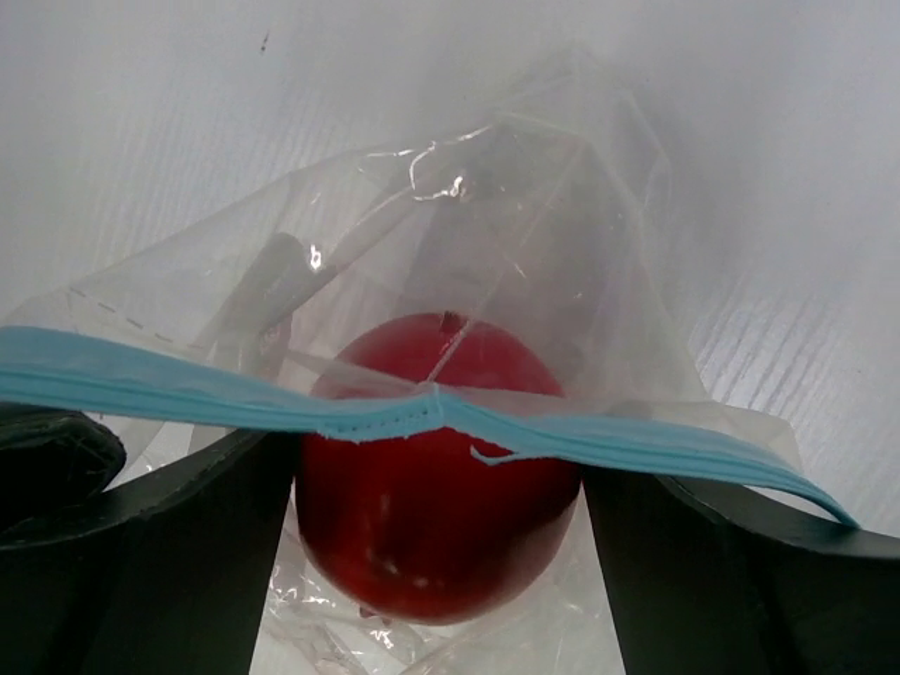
which way does the zip-top bag at (x=535, y=211) move in the image to get to the red fruit at (x=436, y=535), up or down?
[A] up [B] down
B
If the goal is alignment with the zip-top bag at (x=535, y=211), is the correct sideways move for the gripper right or left?
[A] right [B] left
A
Against the zip-top bag at (x=535, y=211) as a reference, what is the depth of the red fruit at (x=436, y=535) relative to the camera? Select farther or closer.
[A] closer [B] farther
A
